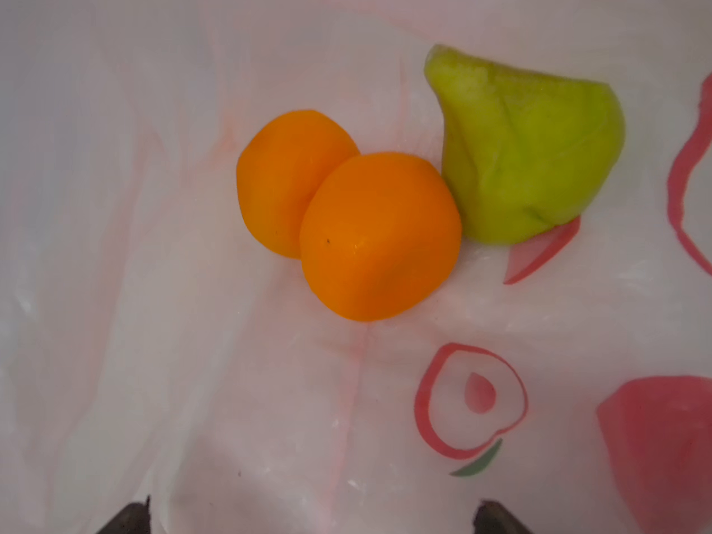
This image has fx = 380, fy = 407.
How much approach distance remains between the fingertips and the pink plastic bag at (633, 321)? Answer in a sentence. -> The gripper's remaining advance to be level with the pink plastic bag at (633, 321) is 7.5 cm.
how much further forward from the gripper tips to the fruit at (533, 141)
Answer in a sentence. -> Moving straight along its axis, the tool tip reaches the level of the fruit at (533, 141) after 9.8 cm.
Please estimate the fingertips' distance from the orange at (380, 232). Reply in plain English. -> Straight-line range from the fingertips to the orange at (380, 232): 10.7 cm.
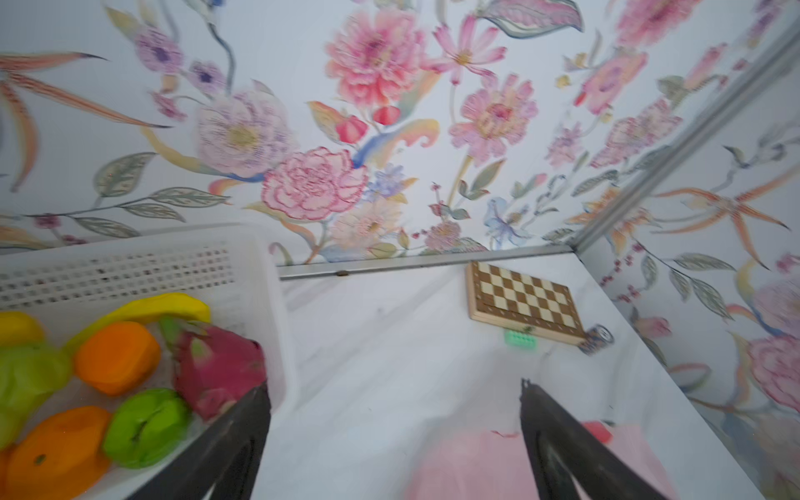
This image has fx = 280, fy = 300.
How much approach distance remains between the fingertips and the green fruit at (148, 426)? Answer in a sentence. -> The gripper's remaining advance to be level with the green fruit at (148, 426) is 10.8 cm.
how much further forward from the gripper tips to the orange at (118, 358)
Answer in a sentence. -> Moving straight along its axis, the tool tip reaches the level of the orange at (118, 358) after 16.3 cm.
